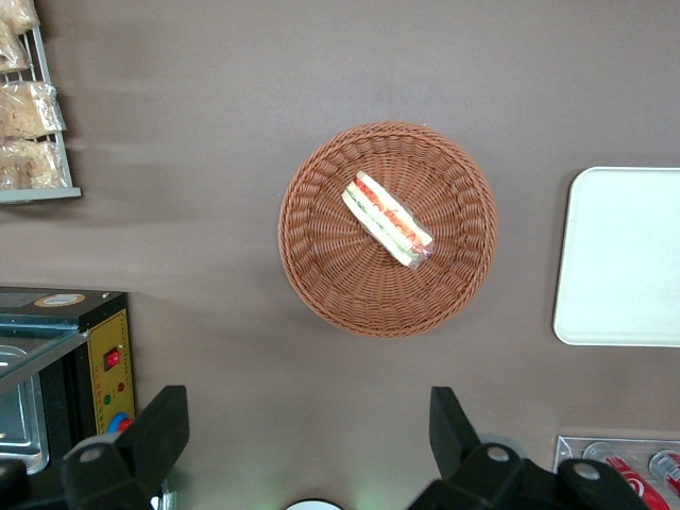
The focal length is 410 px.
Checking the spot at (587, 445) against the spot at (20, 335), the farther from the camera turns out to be the spot at (587, 445).
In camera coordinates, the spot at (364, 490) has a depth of 69.8 cm.
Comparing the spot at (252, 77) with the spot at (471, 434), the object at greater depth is the spot at (252, 77).
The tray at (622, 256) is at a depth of 59.9 cm.
